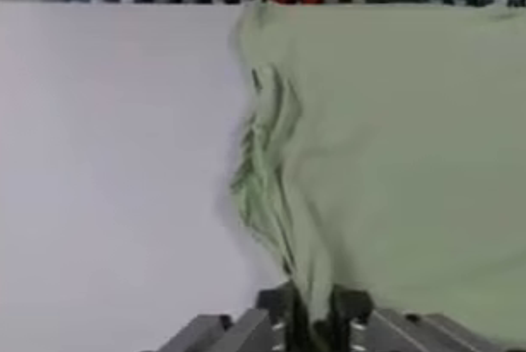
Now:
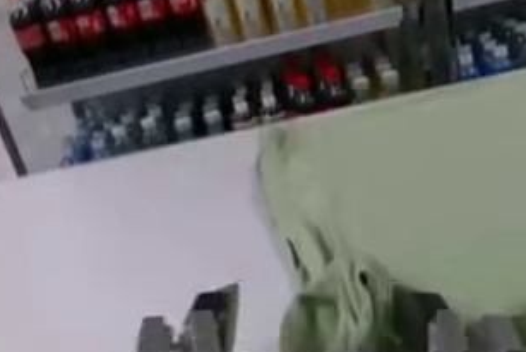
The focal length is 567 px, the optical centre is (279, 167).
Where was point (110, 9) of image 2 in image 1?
out of view
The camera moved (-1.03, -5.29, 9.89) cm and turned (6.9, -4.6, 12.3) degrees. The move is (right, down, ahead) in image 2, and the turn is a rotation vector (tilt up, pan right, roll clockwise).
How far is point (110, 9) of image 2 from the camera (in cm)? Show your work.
Match in image 1: out of view, so can't triangulate
Depth: about 127.0 cm
